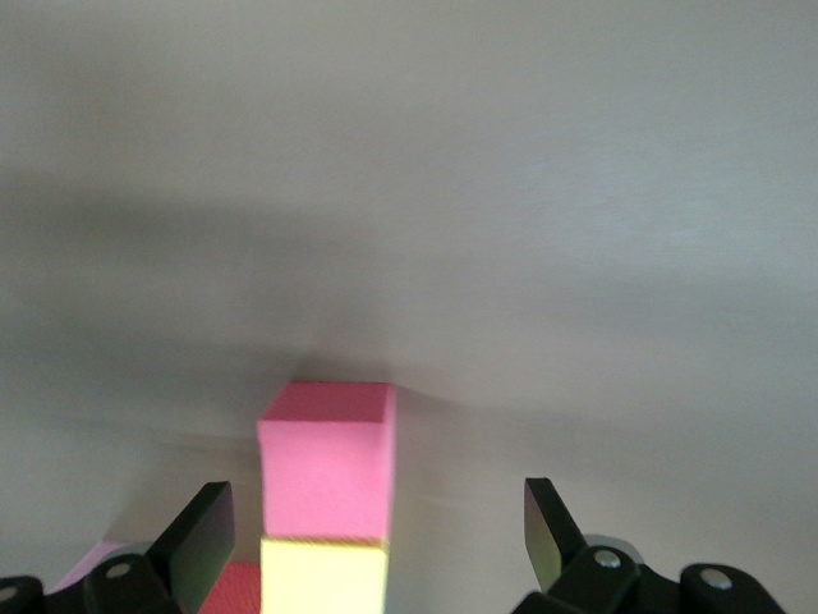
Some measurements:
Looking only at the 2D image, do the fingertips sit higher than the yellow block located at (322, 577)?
yes

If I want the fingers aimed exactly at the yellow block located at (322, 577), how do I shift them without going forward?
3.2 centimeters left, then 7.9 centimeters down

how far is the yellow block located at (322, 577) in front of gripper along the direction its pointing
about 6.7 centimeters

